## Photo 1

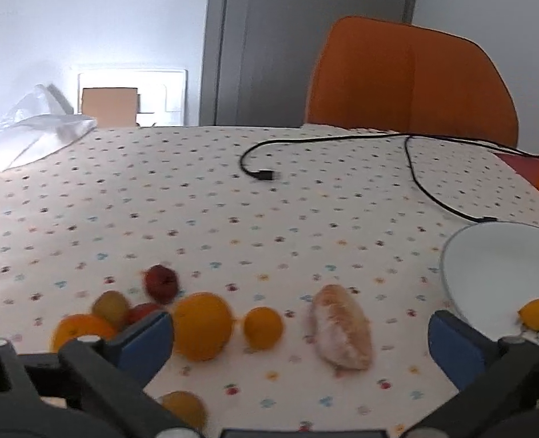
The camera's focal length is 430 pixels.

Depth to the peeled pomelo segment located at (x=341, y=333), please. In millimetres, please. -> 242
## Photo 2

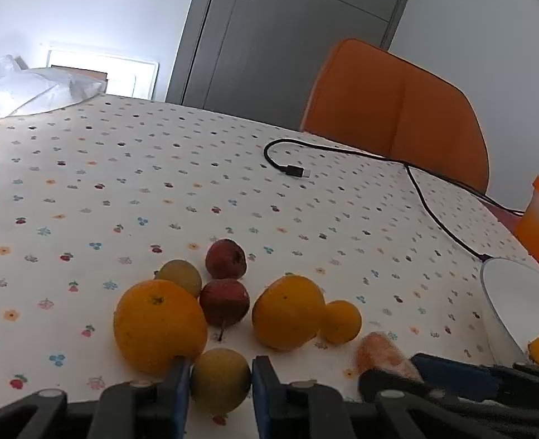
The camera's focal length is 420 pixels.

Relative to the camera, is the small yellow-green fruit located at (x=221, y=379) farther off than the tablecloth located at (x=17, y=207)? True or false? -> False.
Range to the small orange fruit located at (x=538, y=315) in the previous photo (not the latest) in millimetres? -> 258
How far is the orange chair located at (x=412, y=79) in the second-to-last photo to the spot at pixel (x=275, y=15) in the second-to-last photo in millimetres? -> 978
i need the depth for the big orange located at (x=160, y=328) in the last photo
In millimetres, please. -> 157
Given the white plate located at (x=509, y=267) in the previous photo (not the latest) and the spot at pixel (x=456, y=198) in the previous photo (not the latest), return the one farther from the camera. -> spot at pixel (x=456, y=198) in the previous photo (not the latest)
